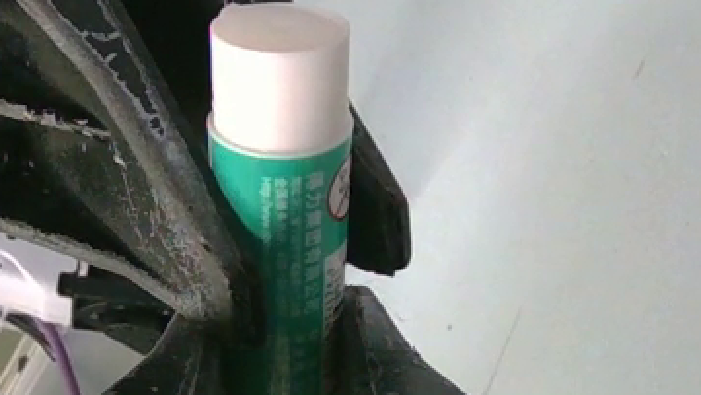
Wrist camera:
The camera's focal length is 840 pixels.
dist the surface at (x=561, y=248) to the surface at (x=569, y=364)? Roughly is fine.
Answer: 2 inches.
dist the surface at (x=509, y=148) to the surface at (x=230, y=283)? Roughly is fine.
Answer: 14 inches.
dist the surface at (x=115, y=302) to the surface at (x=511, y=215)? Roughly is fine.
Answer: 8 inches.
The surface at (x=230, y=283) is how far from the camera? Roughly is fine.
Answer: 4 inches.
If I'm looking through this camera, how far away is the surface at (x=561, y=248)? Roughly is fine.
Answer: 16 inches.
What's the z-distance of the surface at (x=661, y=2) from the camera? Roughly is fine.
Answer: 16 inches.
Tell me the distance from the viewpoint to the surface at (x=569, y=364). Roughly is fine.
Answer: 15 inches.
